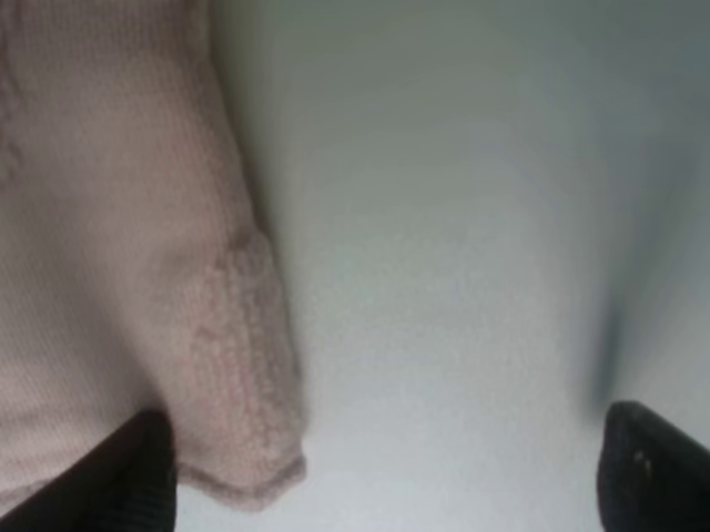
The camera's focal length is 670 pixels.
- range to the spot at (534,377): 125 mm.
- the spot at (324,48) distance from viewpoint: 102 mm.
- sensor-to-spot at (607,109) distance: 105 mm.
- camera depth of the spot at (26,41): 98 mm.
